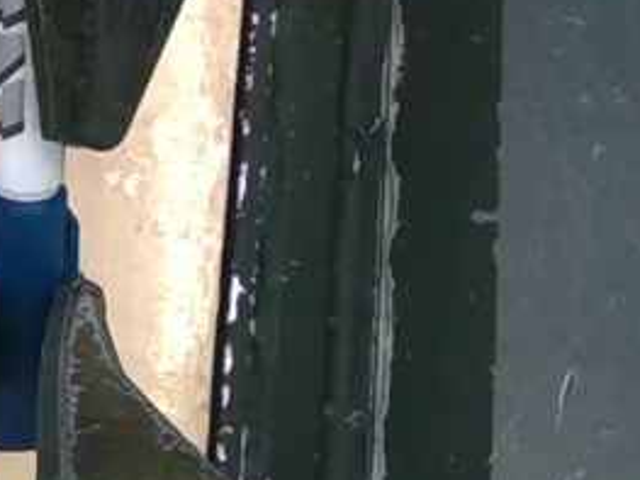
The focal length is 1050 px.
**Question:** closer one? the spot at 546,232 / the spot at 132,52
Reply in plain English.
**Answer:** It looks like the spot at 132,52 is nearer.

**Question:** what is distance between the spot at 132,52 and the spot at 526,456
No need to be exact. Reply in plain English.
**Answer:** Estimated: 36 centimeters.

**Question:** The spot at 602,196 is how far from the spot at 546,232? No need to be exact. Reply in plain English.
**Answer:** I'd say 3 centimeters.

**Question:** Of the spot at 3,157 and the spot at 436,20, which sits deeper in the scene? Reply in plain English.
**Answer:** It would be the spot at 436,20.

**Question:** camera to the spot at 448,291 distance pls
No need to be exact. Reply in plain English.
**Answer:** The spot at 448,291 sits about 44 centimeters away.

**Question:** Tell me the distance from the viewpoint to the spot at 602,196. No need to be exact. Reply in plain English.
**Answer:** It's roughly 48 centimeters from the lens.

